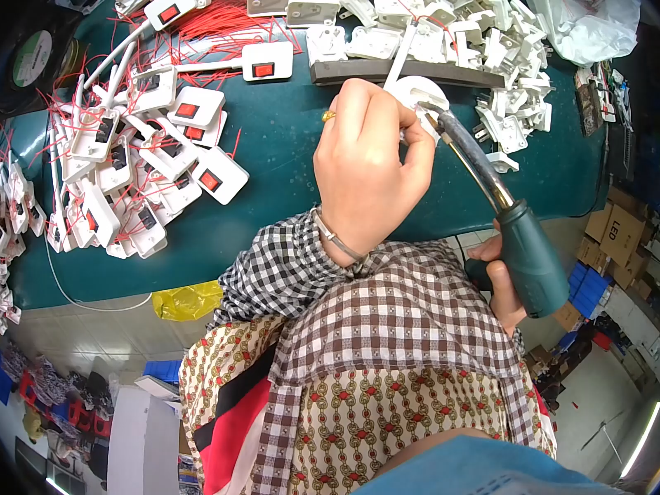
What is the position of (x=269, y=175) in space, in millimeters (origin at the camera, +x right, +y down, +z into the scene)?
(-63, -75, 251)

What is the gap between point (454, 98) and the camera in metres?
0.243

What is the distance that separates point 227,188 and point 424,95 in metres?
0.191

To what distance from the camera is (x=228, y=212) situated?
260mm

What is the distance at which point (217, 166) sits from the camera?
205 millimetres

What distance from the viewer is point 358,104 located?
0.141 m

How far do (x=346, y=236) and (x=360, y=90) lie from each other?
108mm

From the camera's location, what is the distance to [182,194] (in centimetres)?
20.2

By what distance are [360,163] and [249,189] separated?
0.494ft

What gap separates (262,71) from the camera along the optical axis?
0.607 feet

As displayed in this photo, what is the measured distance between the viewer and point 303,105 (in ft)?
0.739

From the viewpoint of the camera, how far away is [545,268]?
126mm

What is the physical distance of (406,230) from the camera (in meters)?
0.324

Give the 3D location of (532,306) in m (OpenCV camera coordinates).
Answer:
(0.150, 0.043, 0.139)

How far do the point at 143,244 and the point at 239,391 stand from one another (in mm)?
169

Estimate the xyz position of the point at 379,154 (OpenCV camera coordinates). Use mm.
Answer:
(28, -54, 139)

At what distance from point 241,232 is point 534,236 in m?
0.278

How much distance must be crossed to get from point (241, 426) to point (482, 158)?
0.269 m
